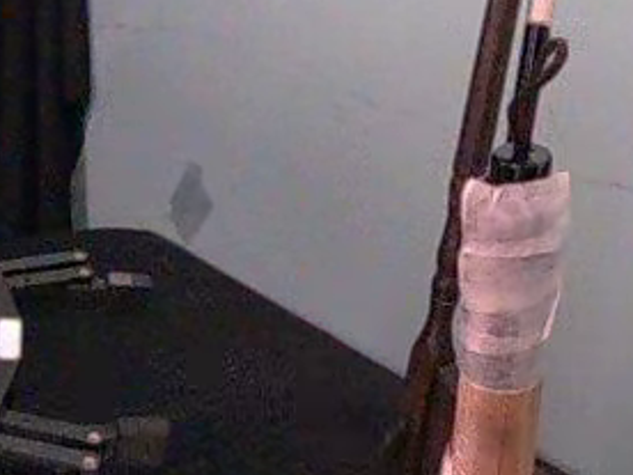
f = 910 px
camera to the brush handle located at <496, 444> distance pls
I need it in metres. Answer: Roughly 0.124m.
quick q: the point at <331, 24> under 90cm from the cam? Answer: Yes.
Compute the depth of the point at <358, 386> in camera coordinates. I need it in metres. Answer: Roughly 0.619m.
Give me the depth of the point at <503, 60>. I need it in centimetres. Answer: Roughly 32.0cm.
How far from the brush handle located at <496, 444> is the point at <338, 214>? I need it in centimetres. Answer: Roughly 56.1cm.
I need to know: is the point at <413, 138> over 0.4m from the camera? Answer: Yes.
